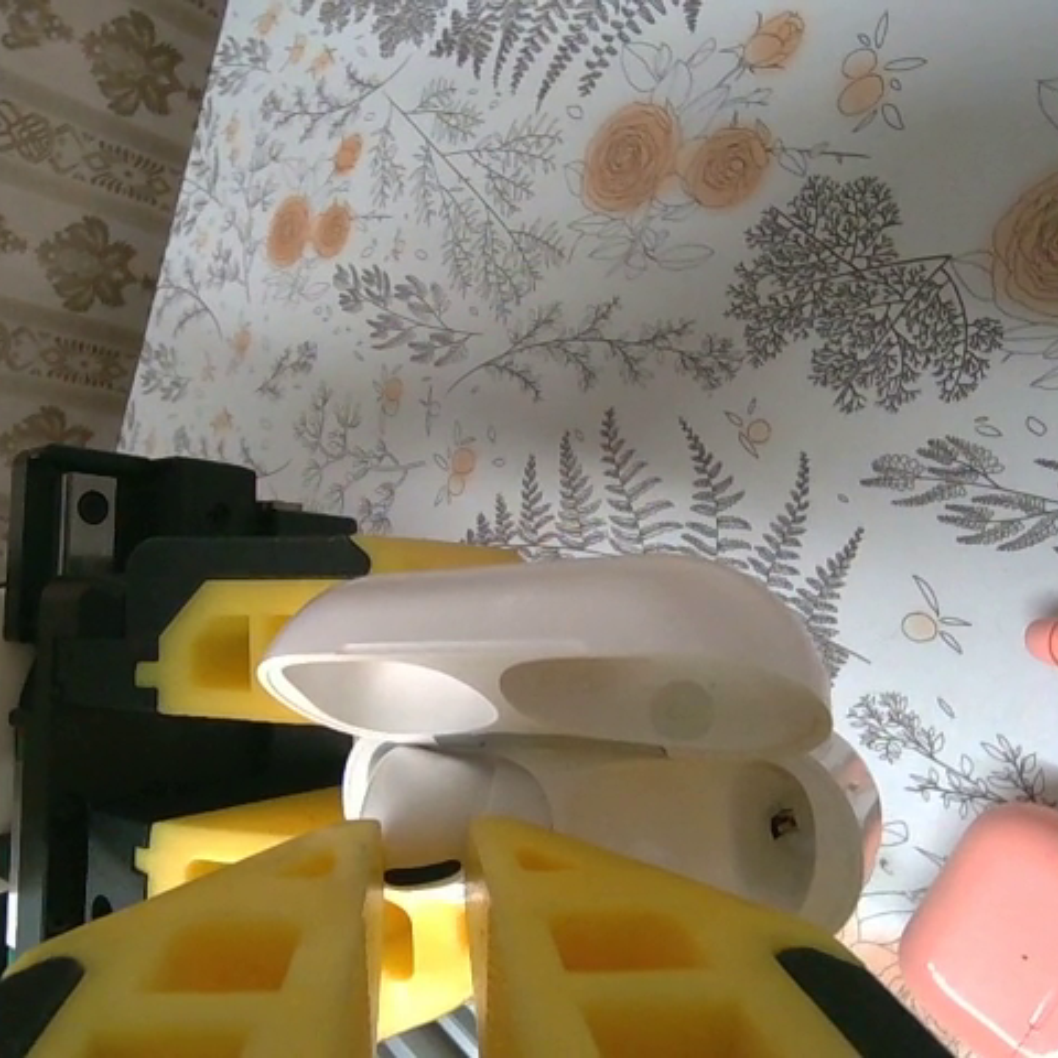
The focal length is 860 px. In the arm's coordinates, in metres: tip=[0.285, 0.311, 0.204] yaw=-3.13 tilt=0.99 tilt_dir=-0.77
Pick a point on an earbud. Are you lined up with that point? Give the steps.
Earbud: pixel (422, 794)
Going straight down, the gripper lands at: (445, 852)
Gap right in the image ≈ -0.003 m
Gap up in the image ≈ 0.006 m
Image right, in the arm's axes = (cos(yaw), sin(yaw)) = (cos(-3.13), sin(-3.13)) = (-1.000, -0.012)
Image up, in the arm's axes = (-sin(yaw), cos(yaw)) = (0.012, -1.000)
Move = gap right * image right + gap up * image up = -0.003 * (-1.000, -0.012) + 0.006 * (0.012, -1.000) = (0.003, -0.006) m
Target = tip + move = (0.285, 0.311) + (0.003, -0.006) = (0.288, 0.305) m
Length of the move = sqrt(0.003^2 + (-0.006)^2) = 0.007 m
Lined up (within 0.02 m)? 0.007 < 0.02, so yes
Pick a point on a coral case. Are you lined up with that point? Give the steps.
Coral case: pixel (1015, 926)
Going straight down, the gripper lands at: (445, 852)
Gap right in the image ≈ 0.012 m
Gap up in the image ≈ -0.037 m
Image right, in the arm's axes = (cos(yaw), sin(yaw)) = (cos(-3.13), sin(-3.13)) = (-1.000, -0.012)
Image up, in the arm's axes = (-sin(yaw), cos(yaw)) = (0.012, -1.000)
Move = gap right * image right + gap up * image up = 0.012 * (-1.000, -0.012) + (-0.037) * (0.012, -1.000) = (-0.012, 0.037) m
Target = tip + move = (0.285, 0.311) + (-0.012, 0.037) = (0.273, 0.348) m
Length of the move = sqrt((-0.012)^2 + 0.037^2) = 0.039 m
Lined up (within 0.02 m)? 0.039 >= 0.02, so no
